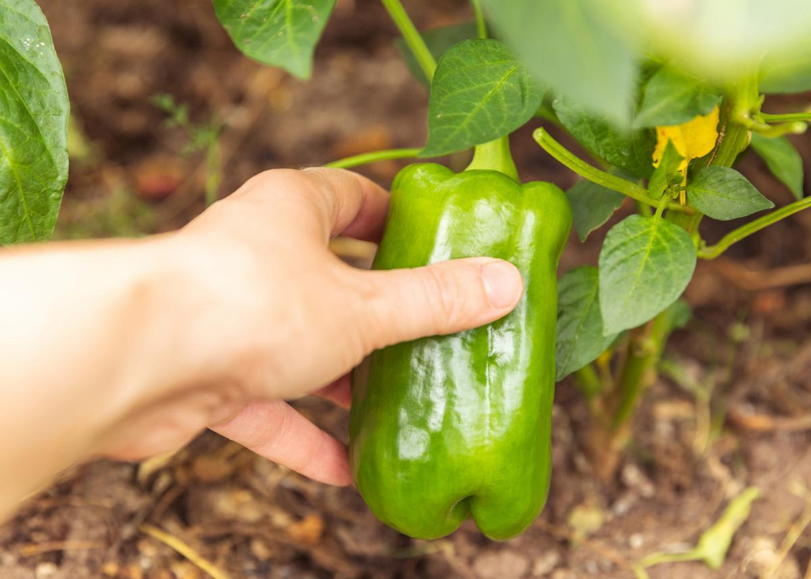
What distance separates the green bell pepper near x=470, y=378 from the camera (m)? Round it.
The camera is 0.40 m from the green bell pepper near x=470, y=378.

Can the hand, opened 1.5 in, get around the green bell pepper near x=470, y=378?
no

